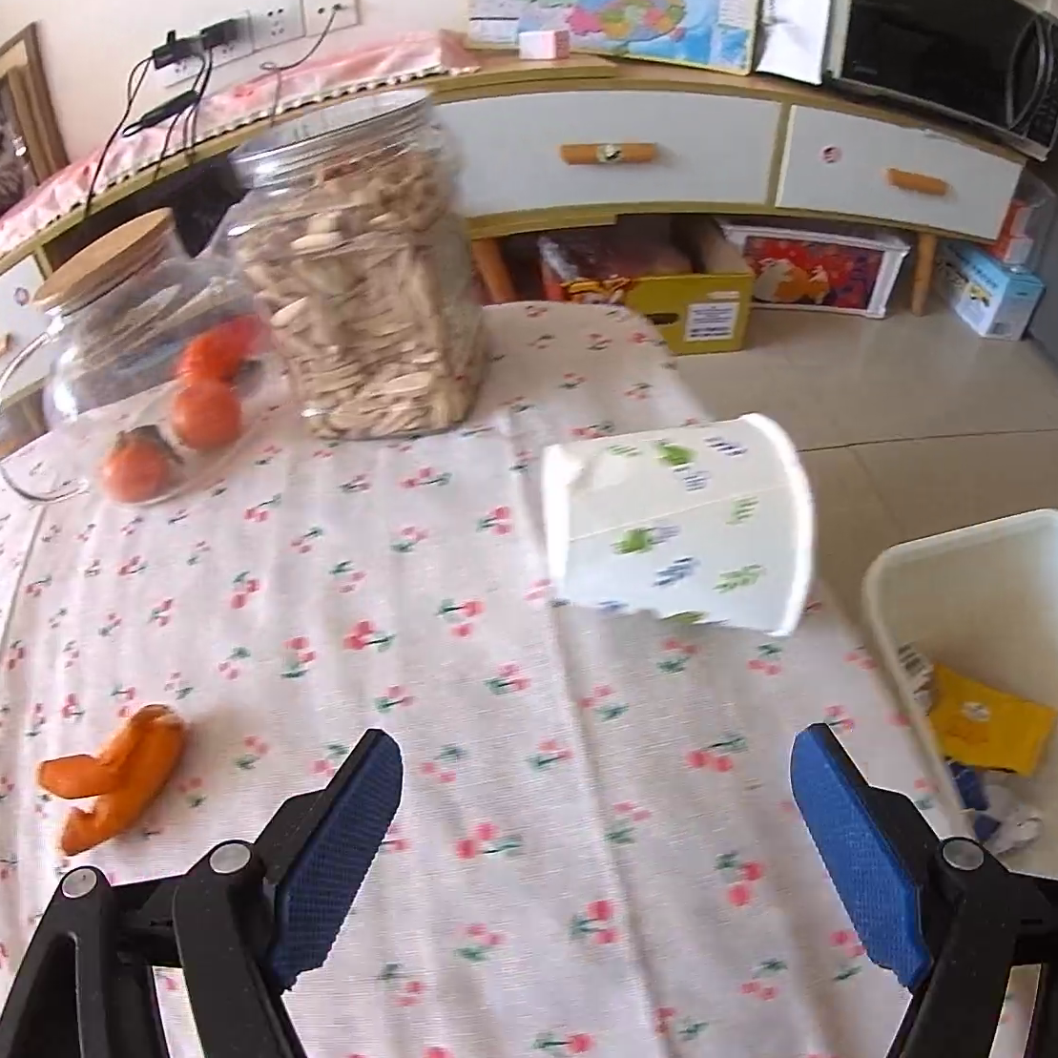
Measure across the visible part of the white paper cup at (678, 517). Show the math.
True size ≈ 6.6 cm
Opposite edges: (670, 427), (689, 622)
Apparent size = √((689 − 670)² + (622 − 427)²) = 196 px
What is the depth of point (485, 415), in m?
0.27
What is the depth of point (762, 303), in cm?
89.2
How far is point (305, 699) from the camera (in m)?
0.19
